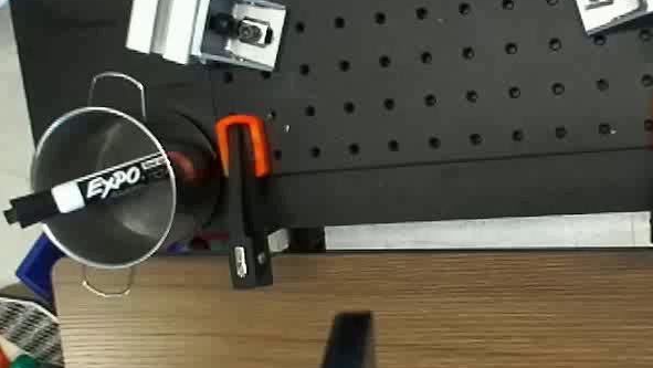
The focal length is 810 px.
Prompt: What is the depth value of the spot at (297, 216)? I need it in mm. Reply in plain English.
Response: The camera sees the spot at (297, 216) at a depth of 567 millimetres.

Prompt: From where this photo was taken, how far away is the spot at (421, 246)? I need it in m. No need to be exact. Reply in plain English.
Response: Along the camera's viewing axis, the spot at (421, 246) is 0.57 metres out.

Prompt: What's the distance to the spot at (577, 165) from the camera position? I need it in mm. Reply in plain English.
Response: The camera sees the spot at (577, 165) at a depth of 496 millimetres.

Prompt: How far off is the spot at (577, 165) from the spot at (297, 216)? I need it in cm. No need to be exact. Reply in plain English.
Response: A straight line from the spot at (297, 216) to the spot at (577, 165) would be 19 centimetres long.

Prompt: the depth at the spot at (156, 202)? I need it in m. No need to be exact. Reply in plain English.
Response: The spot at (156, 202) has a depth from the camera of 0.59 metres.

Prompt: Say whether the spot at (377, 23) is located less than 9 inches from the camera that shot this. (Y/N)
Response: N

